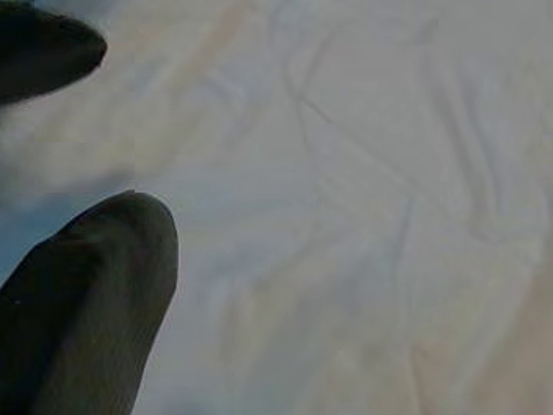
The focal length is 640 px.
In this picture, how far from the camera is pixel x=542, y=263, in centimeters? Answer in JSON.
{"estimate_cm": 22.2}
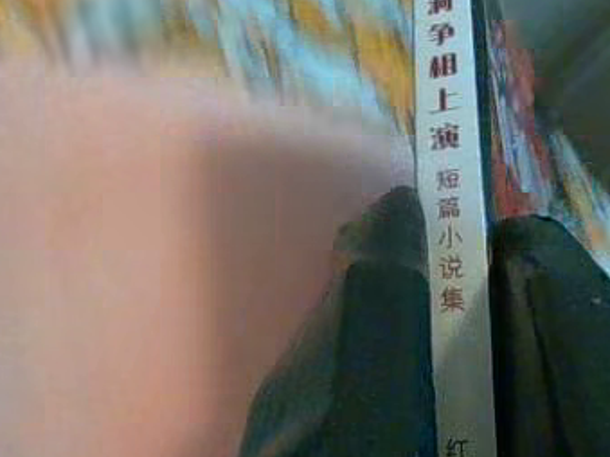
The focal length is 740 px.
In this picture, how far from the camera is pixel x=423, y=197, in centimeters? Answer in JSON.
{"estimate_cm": 9.3}
